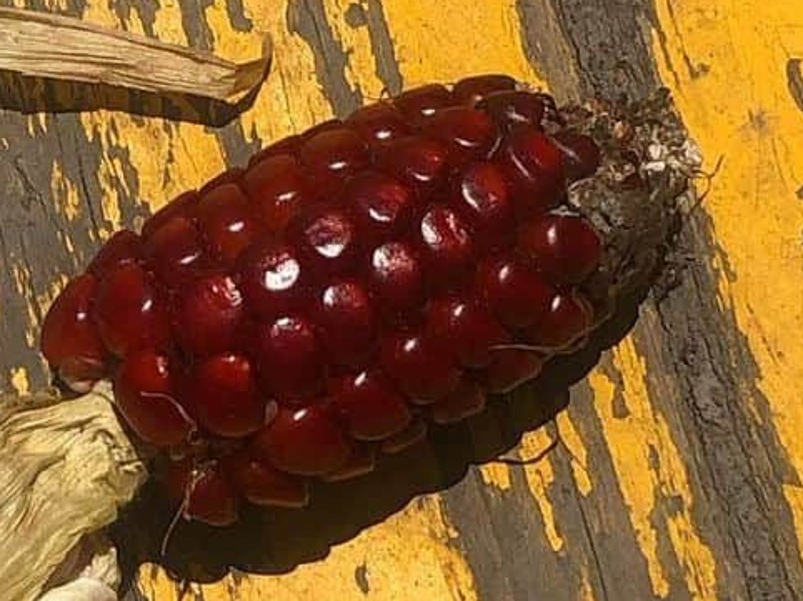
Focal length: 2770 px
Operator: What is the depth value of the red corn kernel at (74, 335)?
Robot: 27.0 centimeters
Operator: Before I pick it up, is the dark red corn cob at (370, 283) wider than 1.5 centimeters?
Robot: yes
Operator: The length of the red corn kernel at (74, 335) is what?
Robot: 1.0 centimeters
